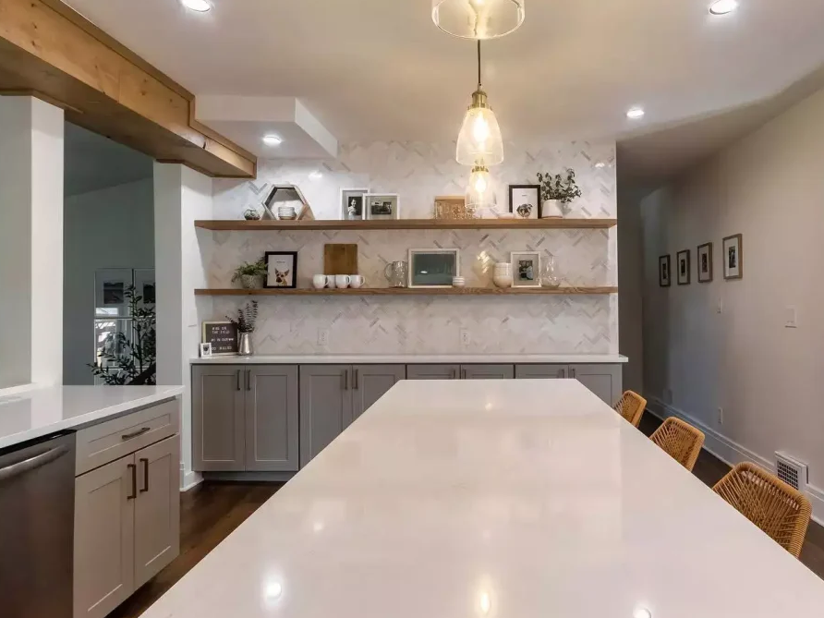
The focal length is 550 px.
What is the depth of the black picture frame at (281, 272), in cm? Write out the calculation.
Opposite edges: (281, 251), (281, 288)
Real span ≈ 29.3 cm
Span in the image = 288 - 251 = 37 px
Depth = focal length × real span / span in the image = 550 × 29.3 / 37 = 435.5 cm
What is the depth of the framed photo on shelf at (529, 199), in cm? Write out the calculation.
Opposite edges: (528, 184), (528, 218)
Real span ≈ 26.0 cm
Span in the image = 218 - 184 = 34 px
Depth = focal length × real span / span in the image = 550 × 26.0 / 34 = 420.6 cm
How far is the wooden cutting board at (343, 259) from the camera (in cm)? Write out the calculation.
Opposite edges: (323, 259), (358, 259)
Real span ≈ 27.0 cm
Span in the image = 358 - 323 = 35 px
Depth = focal length × real span / span in the image = 550 × 27.0 / 35 = 424.3 cm
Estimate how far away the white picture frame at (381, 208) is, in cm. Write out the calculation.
Opposite edges: (363, 206), (399, 206)
Real span ≈ 27.2 cm
Span in the image = 399 - 363 = 36 px
Depth = focal length × real span / span in the image = 550 × 27.2 / 36 = 415.6 cm
